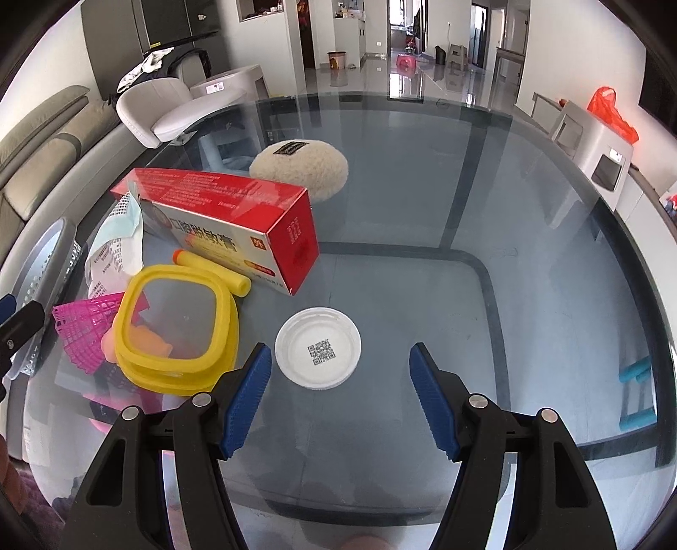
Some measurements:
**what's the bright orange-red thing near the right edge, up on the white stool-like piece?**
It looks like a plastic bag.

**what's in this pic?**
A wrist or gripper camera view of a glass table in a living area, with blue-tipped gripper fingers in front and assorted household items on the left side of the table.

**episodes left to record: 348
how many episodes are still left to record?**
348 episodes

**does the camera sit more than 30 cm from point 220,246
Answer yes or no.**
No

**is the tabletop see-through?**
Yes, it's a clear glass tabletop.

**Looking at this photo, is the round white plastic lid near 317,348 or point 299,76 farther from where the picture was taken?**
I'd go with point 299,76.

